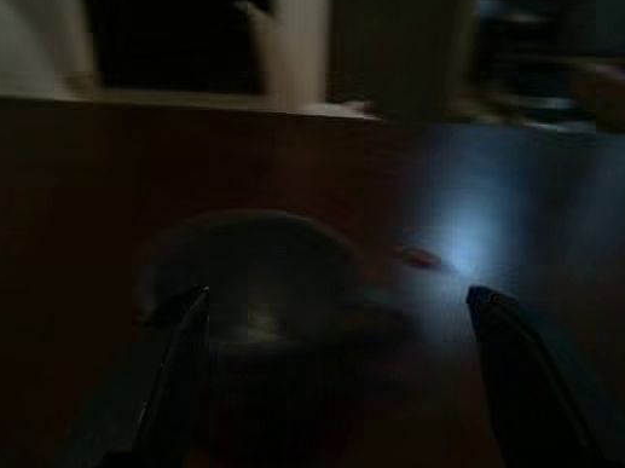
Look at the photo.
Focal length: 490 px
Operator: Of the spot at (x=102, y=394) and the spot at (x=206, y=302), which sits deeper in the scene?
Robot: The spot at (x=206, y=302).
Operator: What depth does the camera see the spot at (x=91, y=442) at (inches)?
Robot: 2.5 inches.
Operator: What depth does the camera see the spot at (x=179, y=335) at (inches)?
Robot: 3.4 inches.
